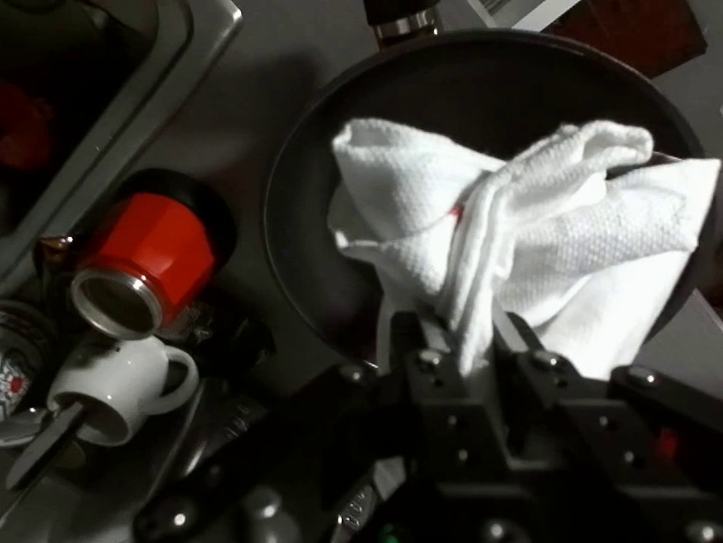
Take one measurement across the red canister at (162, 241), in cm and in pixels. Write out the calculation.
Real size ≈ 14.6 cm
Edge pixels: (106, 333), (199, 183)
Size in pixels = √((199 - 106)² + (333 - 183)²) = 176 px
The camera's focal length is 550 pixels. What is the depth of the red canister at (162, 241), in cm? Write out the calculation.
Distance = focal length · real size / size in pixels = 550 · 14.6 / 176 = 45.6 cm
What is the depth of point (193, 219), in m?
0.461
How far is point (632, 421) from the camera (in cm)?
10.1
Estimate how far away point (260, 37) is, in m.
0.390
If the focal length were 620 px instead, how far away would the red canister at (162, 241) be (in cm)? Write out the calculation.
Distance = focal length · real size / size in pixels = 620 · 14.6 / 176 = 51.4 cm
